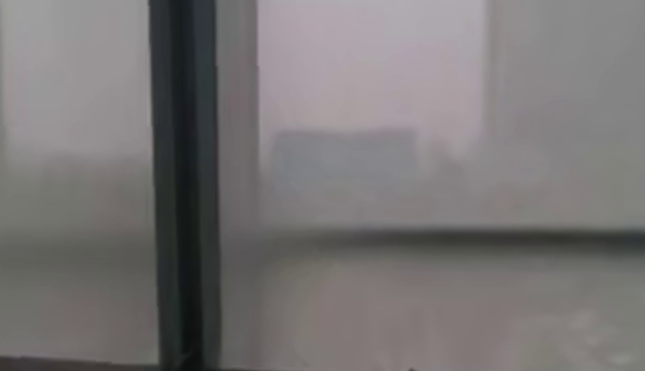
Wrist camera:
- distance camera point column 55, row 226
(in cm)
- Its depth is about 64.0cm.
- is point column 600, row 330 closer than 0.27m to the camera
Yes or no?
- no
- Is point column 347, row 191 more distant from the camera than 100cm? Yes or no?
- no
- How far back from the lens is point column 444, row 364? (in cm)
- Roughly 61.3cm from the viewpoint.
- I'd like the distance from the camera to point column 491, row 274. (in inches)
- About 24.0in.
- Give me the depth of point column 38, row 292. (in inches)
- I'd say 25.3in.
